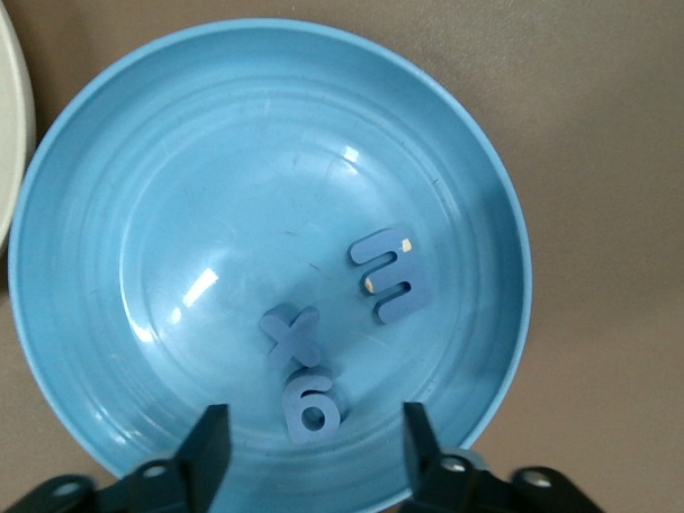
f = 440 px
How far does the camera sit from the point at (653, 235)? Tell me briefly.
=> Roughly 184 mm.
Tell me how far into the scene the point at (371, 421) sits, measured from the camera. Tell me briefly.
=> It's 194 mm away.
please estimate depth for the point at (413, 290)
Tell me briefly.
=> It's roughly 179 mm from the lens.
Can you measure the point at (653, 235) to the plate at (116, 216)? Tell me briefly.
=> It's about 227 mm.
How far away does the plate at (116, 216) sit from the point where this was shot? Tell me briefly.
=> About 181 mm from the camera.
